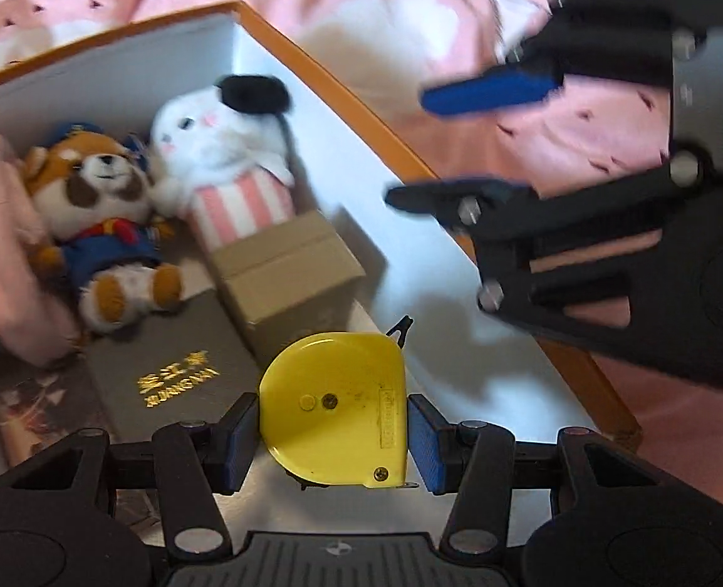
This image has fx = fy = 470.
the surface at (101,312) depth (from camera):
18.6 cm.
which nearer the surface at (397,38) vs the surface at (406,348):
The surface at (406,348).
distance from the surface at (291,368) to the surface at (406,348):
11.2 cm.
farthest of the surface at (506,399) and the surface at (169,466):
The surface at (506,399).
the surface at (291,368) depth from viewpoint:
15.0 cm.
